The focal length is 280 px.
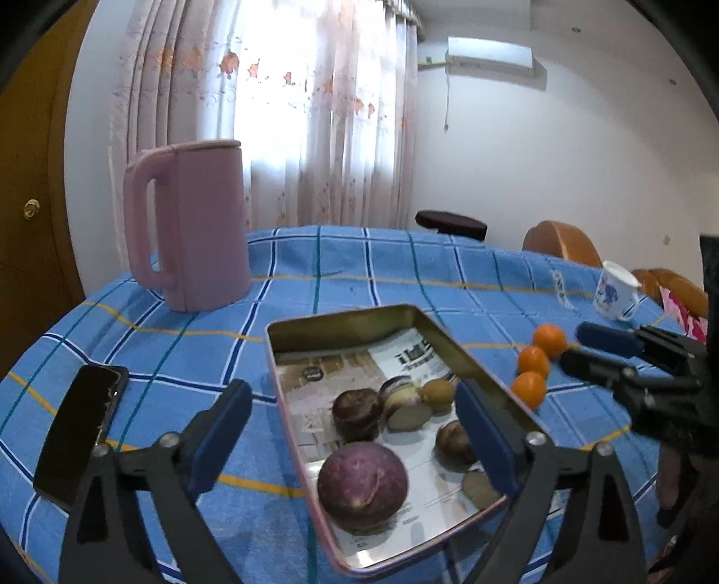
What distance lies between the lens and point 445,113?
200.3cm

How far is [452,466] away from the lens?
155 millimetres

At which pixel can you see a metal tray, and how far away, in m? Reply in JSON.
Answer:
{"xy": [342, 315], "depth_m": 0.253}

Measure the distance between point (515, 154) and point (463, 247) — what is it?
7.499 feet

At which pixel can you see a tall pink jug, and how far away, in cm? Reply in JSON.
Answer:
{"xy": [193, 229], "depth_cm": 27.8}

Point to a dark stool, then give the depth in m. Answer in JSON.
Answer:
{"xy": [452, 225], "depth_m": 1.946}

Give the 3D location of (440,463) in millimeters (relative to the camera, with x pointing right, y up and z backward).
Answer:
(62, -109, -162)

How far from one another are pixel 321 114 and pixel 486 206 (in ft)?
5.789

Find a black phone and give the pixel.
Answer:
(83, 427)

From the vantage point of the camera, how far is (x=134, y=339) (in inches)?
9.67

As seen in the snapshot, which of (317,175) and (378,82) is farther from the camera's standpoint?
(378,82)

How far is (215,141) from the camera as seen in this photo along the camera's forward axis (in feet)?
0.811

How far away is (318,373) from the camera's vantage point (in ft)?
0.792

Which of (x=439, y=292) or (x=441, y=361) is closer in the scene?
(x=441, y=361)

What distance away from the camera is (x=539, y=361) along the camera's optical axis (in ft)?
0.752

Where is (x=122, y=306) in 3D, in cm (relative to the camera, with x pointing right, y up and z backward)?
(-30.4, 0.1, -26.9)

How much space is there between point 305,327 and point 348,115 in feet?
5.182

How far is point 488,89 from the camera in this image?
5.535 ft

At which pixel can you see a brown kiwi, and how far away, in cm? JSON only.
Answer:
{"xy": [438, 393], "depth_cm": 19.6}

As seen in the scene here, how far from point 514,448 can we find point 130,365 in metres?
0.314

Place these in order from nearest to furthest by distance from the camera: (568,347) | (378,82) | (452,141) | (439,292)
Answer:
(568,347) → (439,292) → (378,82) → (452,141)

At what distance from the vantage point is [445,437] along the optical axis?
0.160 metres
